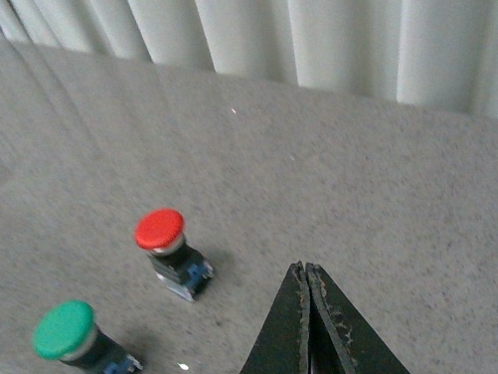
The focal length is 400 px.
Q1. Would a ruler show the red button at pixel 160,227 as wider than 5.5 cm? (yes/no)
A1. no

Q2. Okay, the green-capped button at pixel 65,326 versus the red button at pixel 160,227: which one's closer to the camera?
A2. green-capped button

Q3. What's the length of the vector from the green-capped button at pixel 65,326 to the red button at pixel 160,227 (centimeters)?
A3. 8.7

